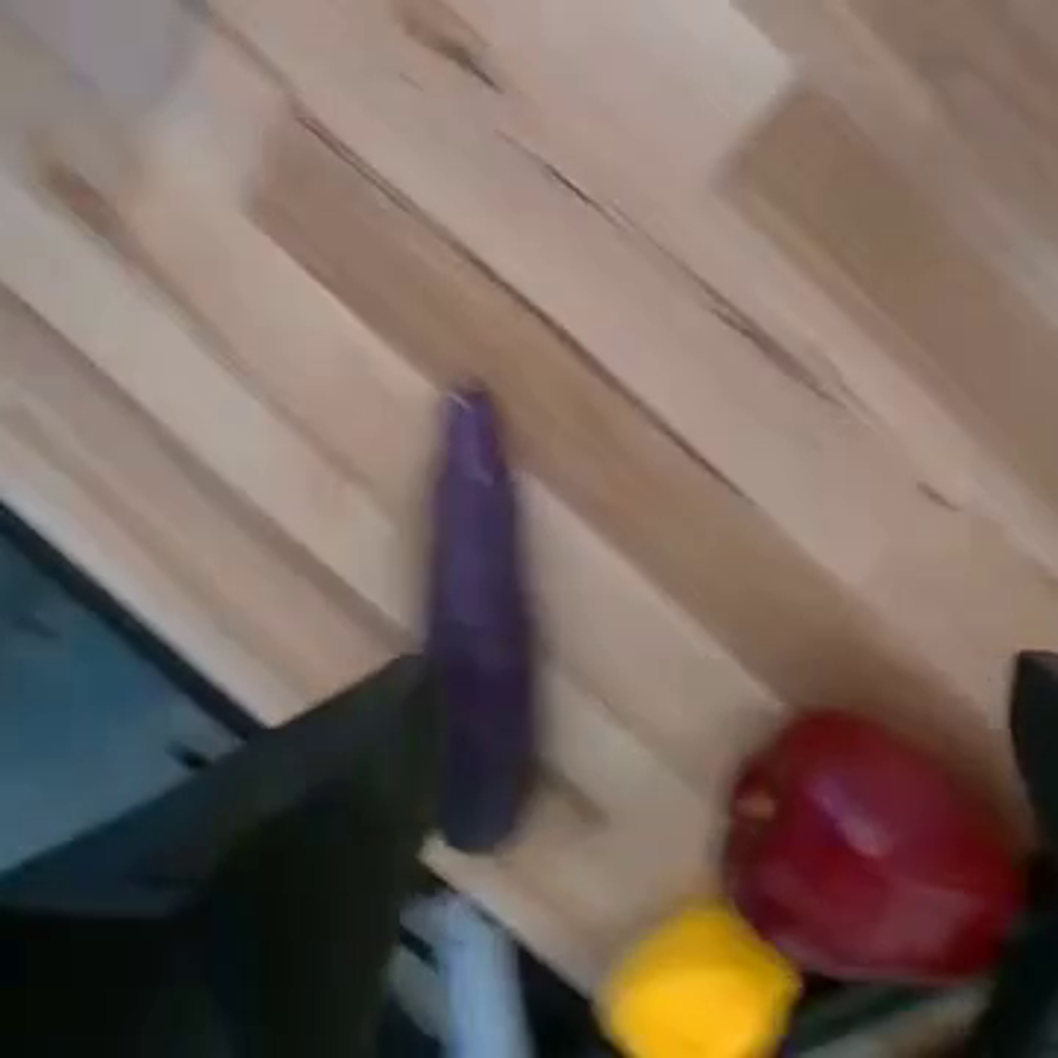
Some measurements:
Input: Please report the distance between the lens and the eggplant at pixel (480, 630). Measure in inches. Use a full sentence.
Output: The estimated depth of the eggplant at pixel (480, 630) from the camera is 11.3 inches.
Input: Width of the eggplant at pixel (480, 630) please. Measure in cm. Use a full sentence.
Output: The breadth of the eggplant at pixel (480, 630) is about 3.2 centimeters.
